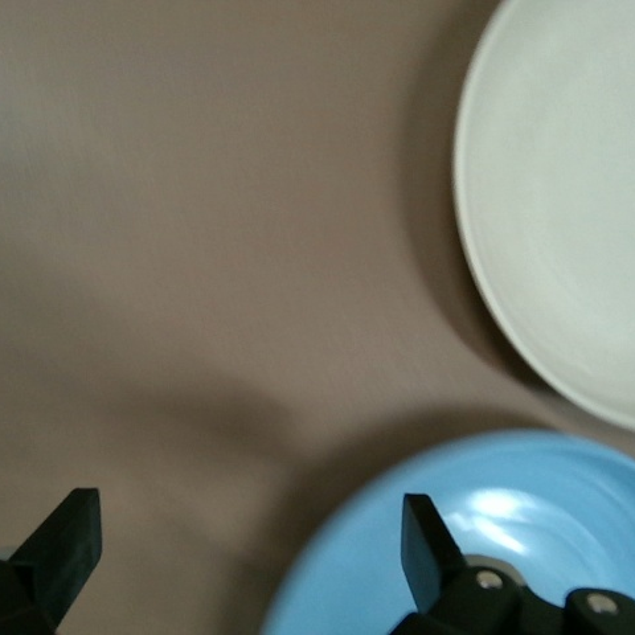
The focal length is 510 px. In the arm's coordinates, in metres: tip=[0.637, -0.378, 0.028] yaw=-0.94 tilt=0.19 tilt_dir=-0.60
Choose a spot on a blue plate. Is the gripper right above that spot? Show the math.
Blue plate: pixel (558, 506)
Going straight down, the gripper lands at: (242, 481)
Offset right in the picture ≈ 0.134 m
Offset up in the picture ≈ -0.019 m
Picture right, in the arm's axes = (cos(yaw), sin(yaw)) = (cos(-0.94), sin(-0.94)) = (0.590, -0.808)
Picture up, in the arm's axes = (-sin(yaw), cos(yaw)) = (0.808, 0.590)
Move = offset right × picture right + offset up × picture up = 0.134 × (0.590, -0.808) + (-0.019) × (0.808, 0.590) = (0.064, -0.119) m
New position = tip + move = (0.637, -0.378) + (0.064, -0.119) = (0.701, -0.497) m
Length of the move = √(0.064² + (-0.119)²) = 0.135 m
Lined up (within 0.02 m)? 0.135 ≥ 0.02, so no
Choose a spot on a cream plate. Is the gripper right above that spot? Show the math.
Cream plate: pixel (578, 151)
Going straight down, the gripper lands at: (242, 481)
Offset right in the picture ≈ 0.144 m
Offset up in the picture ≈ 0.130 m
Picture right, in the arm's axes = (cos(yaw), sin(yaw)) = (cos(-0.94), sin(-0.94)) = (0.590, -0.808)
Picture up, in the arm's axes = (-sin(yaw), cos(yaw)) = (0.808, 0.590)
Move = offset right × picture right + offset up × picture up = 0.144 × (0.590, -0.808) + 0.130 × (0.808, 0.590) = (0.190, -0.040) m
New position = tip + move = (0.637, -0.378) + (0.190, -0.040) = (0.827, -0.418) m
Length of the move = √(0.190² + (-0.040)²) = 0.194 m
Lined up (within 0.02 m)? 0.194 ≥ 0.02, so no
